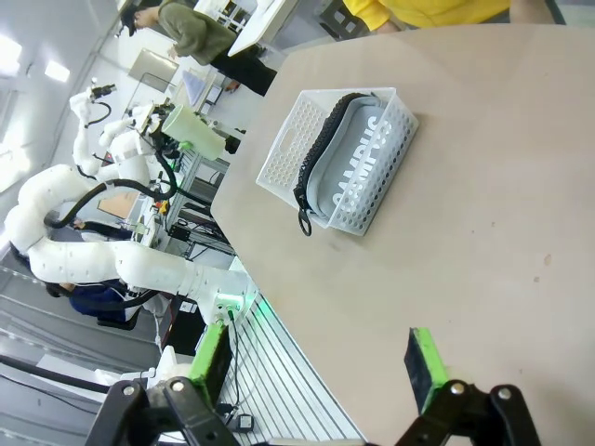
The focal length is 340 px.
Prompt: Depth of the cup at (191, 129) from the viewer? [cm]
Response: 81.2 centimetres

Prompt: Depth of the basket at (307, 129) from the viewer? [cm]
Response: 67.4 centimetres

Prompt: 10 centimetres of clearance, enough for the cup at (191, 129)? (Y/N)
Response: Y

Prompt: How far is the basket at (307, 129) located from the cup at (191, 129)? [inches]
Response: 12.9 inches

